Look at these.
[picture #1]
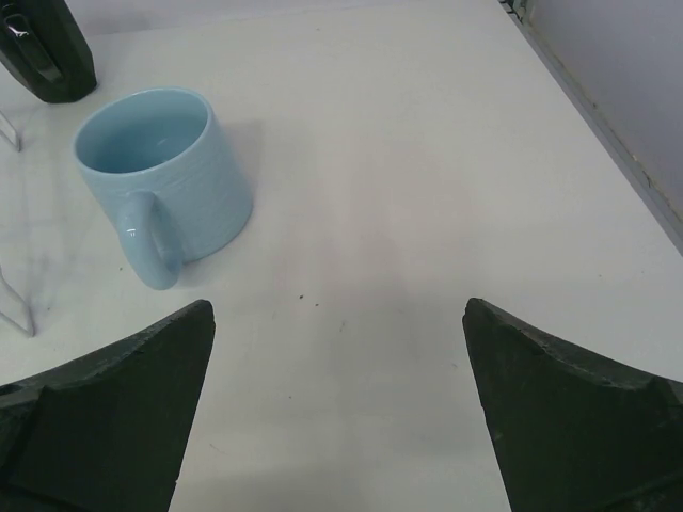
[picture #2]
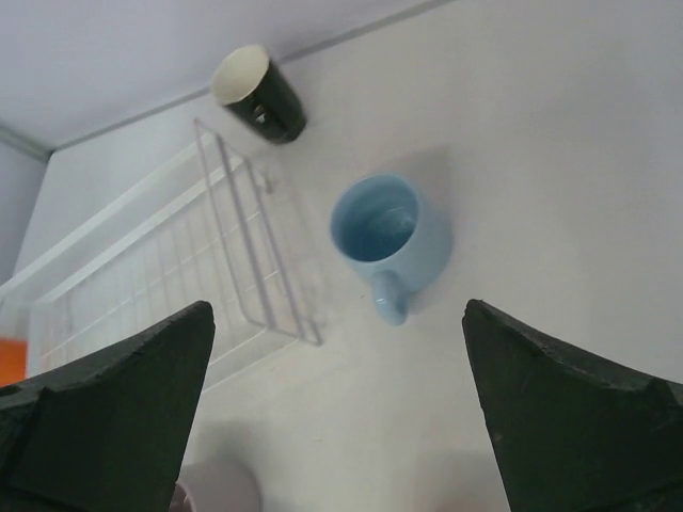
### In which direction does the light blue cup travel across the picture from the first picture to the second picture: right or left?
Right.

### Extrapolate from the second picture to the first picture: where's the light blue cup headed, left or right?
Left.

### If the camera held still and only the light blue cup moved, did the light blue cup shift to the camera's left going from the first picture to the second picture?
No.

